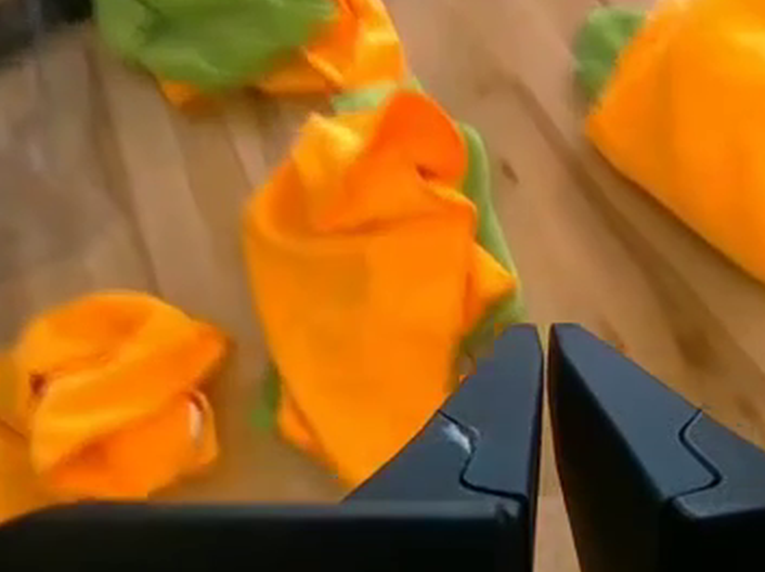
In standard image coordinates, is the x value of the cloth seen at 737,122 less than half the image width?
no
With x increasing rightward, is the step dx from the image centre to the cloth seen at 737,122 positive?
yes
